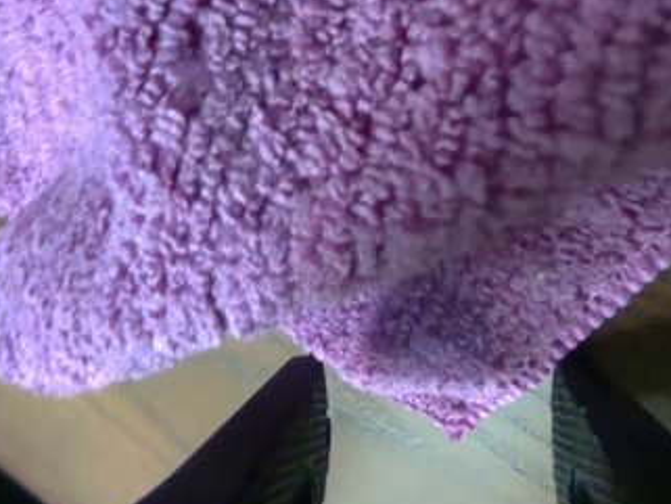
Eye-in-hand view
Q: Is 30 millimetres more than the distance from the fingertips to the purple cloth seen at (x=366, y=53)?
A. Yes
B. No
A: B
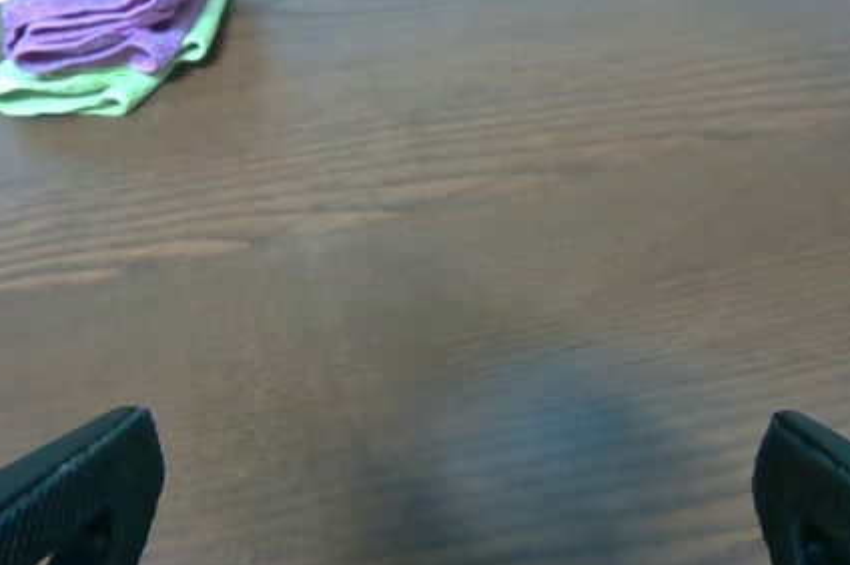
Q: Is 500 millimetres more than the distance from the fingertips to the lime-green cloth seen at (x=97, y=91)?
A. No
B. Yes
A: B
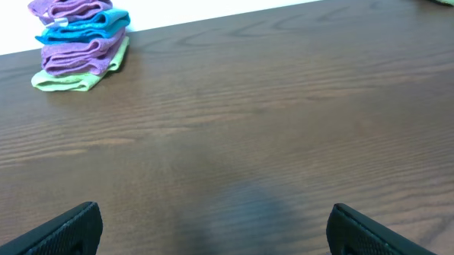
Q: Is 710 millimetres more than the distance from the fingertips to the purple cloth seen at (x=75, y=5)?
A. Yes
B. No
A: A
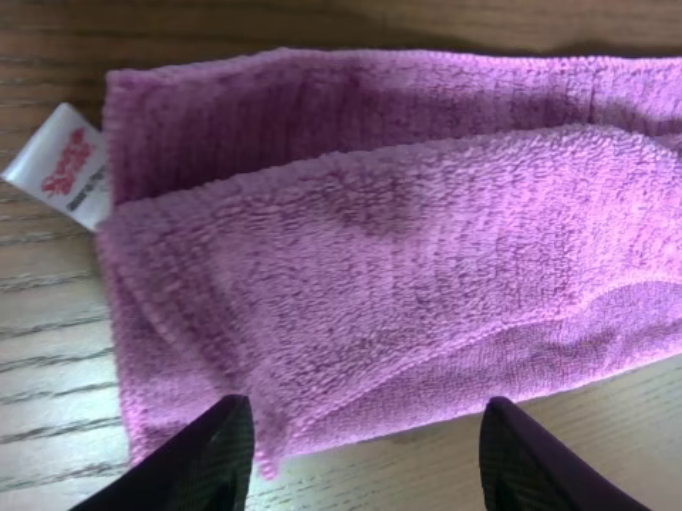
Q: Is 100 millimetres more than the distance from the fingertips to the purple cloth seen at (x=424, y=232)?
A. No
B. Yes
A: B
